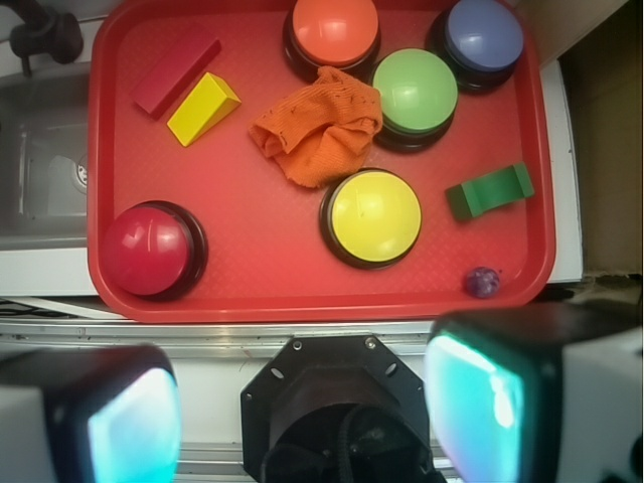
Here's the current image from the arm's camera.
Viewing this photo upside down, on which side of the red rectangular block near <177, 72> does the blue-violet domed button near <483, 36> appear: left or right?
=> left
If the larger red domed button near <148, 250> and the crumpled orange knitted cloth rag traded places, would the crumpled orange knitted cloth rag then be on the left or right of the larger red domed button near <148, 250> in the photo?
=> left
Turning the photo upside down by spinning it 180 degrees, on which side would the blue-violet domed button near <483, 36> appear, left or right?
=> left
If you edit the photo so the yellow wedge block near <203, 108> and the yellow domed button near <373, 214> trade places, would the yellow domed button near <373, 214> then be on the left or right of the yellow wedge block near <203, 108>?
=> left
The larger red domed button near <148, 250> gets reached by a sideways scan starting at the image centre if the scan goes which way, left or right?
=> left
